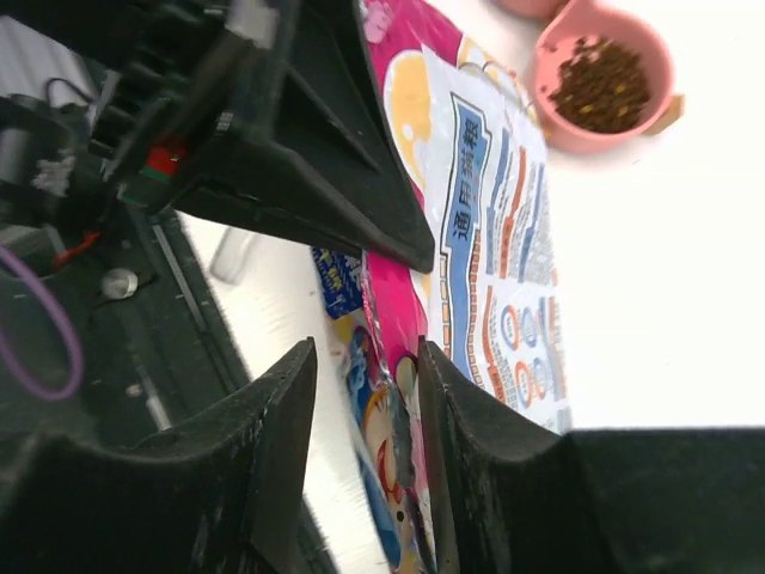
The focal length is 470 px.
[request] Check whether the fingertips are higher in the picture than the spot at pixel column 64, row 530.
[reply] Yes.
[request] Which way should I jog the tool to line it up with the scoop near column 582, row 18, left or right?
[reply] Right for the scoop near column 582, row 18.
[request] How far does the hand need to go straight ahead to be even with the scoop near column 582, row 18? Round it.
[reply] Looks like 0.39 metres.
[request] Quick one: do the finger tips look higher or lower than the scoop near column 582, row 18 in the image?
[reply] In the image, the finger tips appear lower than the scoop near column 582, row 18.
